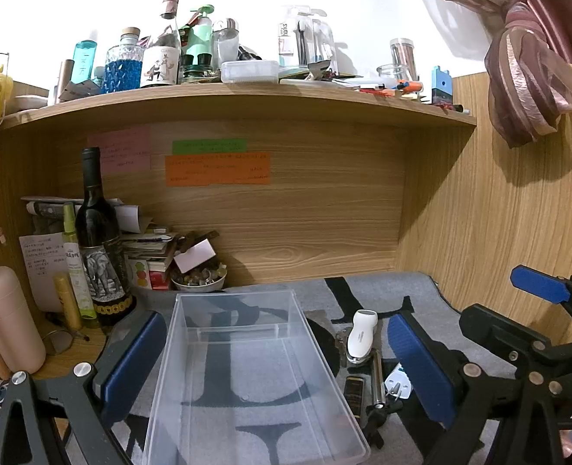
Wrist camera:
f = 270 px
extra depth of the spot at (378, 122) over the spot at (77, 330) (centimetres): 13.9
point-to-point distance the small bowl near (199, 282)–the shelf near (234, 100) (centimetres): 30.3
camera-to-wine bottle near (99, 243) distance (centimetres): 30.2
nearer of the spot at (150, 149) and the white plug adapter near (399, 384): white plug adapter near (399, 384)
farther from lens, the small bowl near (199, 282) or the spot at (261, 452): small bowl near (199, 282)
